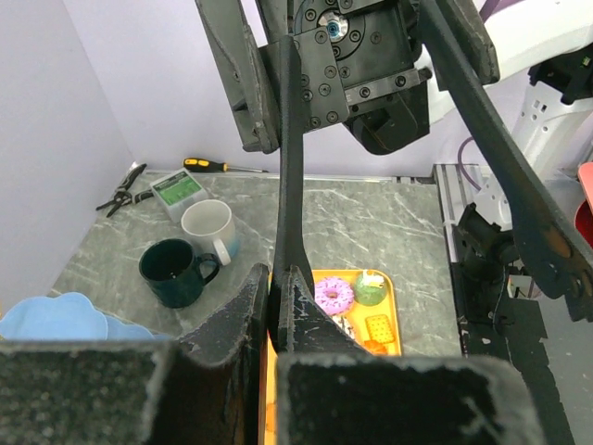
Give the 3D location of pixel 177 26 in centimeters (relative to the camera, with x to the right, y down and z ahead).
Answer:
(-21.9, -36.0, 73.2)

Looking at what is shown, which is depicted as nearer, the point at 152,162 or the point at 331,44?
the point at 331,44

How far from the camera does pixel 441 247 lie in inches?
28.49

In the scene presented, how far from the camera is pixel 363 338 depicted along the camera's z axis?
60.8 centimetres

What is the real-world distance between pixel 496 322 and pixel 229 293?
42.9 centimetres

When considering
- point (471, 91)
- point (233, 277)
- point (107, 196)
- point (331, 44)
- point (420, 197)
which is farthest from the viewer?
point (107, 196)

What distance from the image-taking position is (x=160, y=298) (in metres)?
0.653

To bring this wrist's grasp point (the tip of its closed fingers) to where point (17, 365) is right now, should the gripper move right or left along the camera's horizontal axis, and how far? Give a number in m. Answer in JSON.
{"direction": "left", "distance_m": 0.017}

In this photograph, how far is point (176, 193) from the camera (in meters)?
0.817

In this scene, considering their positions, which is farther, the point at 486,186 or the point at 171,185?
the point at 171,185

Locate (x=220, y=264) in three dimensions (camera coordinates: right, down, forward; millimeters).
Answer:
(-128, 72, 680)

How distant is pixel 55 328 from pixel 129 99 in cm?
58.8

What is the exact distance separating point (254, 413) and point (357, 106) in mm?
199

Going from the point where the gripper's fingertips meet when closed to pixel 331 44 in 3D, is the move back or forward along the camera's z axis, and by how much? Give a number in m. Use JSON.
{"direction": "forward", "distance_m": 0.069}

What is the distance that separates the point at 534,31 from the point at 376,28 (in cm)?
21.0

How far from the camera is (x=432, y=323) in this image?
622mm

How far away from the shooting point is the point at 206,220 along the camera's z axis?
73.4 centimetres

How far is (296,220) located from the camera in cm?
15.2

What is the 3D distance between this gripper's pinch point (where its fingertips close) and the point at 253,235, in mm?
634

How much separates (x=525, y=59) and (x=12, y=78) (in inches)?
28.37

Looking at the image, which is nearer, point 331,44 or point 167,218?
point 331,44

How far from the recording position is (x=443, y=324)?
619mm

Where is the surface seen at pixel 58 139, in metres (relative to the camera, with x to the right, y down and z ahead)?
(-0.443, -0.154, 0.739)

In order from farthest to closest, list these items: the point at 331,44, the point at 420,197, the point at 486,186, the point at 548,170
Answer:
the point at 420,197, the point at 486,186, the point at 548,170, the point at 331,44

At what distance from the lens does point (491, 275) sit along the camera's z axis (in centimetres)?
64.0

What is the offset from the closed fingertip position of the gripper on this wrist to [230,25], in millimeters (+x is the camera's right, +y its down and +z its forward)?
(-24, -110, 36)

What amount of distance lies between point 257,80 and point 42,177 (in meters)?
0.681
